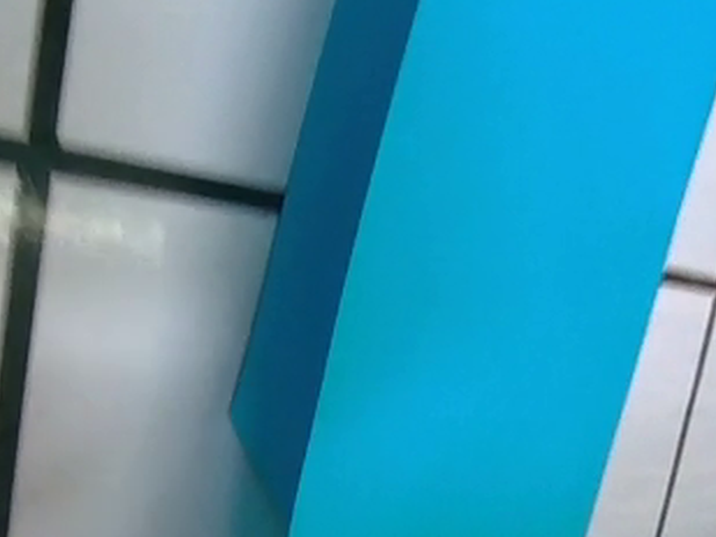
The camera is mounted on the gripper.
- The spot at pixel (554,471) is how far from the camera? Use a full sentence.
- Seen from the camera, the spot at pixel (554,471) lies at a depth of 0.168 m.
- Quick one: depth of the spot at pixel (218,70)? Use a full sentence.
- The spot at pixel (218,70) has a depth from the camera of 0.123 m.
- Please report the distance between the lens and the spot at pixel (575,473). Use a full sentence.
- The z-distance from the camera to the spot at pixel (575,473) is 0.174 m.
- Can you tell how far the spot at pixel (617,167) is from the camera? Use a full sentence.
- The estimated depth of the spot at pixel (617,167) from the camera is 0.162 m.
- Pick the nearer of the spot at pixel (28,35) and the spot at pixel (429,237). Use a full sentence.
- Of the spot at pixel (28,35) and the spot at pixel (429,237), the shallower in depth is the spot at pixel (28,35).
